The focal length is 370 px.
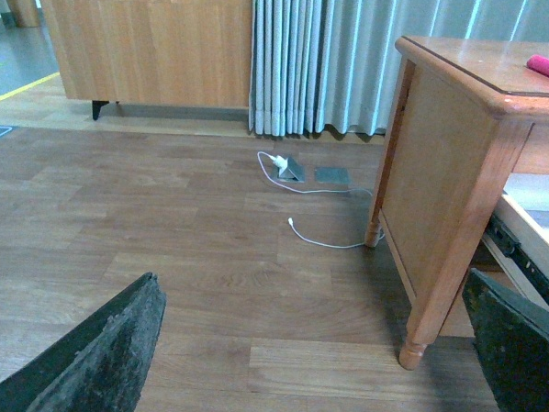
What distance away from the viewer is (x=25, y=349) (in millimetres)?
697

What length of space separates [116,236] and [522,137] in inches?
37.27

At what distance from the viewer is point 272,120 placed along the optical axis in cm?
158.8

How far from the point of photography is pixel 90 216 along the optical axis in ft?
3.541

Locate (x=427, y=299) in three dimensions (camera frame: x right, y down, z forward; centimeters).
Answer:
(23.9, 14.7, 56.9)

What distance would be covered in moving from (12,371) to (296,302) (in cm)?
56.3

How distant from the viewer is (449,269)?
522 mm

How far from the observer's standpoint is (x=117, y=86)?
164.3cm

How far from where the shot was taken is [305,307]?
813 mm

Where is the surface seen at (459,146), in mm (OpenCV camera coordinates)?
(246, -79, 487)

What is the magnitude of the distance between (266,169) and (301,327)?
0.737m

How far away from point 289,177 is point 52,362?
50.21 inches

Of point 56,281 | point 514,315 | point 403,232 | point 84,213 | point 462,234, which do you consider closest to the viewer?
point 514,315

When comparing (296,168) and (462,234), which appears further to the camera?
(296,168)

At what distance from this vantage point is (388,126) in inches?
32.03

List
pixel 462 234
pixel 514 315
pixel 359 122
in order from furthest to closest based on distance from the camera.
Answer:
pixel 359 122 > pixel 462 234 > pixel 514 315

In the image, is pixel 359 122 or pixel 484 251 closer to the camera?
pixel 484 251

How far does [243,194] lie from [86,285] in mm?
554

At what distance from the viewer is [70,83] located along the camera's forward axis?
1.646m

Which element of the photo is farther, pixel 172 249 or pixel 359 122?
pixel 359 122

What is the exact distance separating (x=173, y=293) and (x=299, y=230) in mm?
399

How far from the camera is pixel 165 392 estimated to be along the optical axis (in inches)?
24.76

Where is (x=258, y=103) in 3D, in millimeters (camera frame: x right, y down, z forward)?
(-68, -432, 1550)
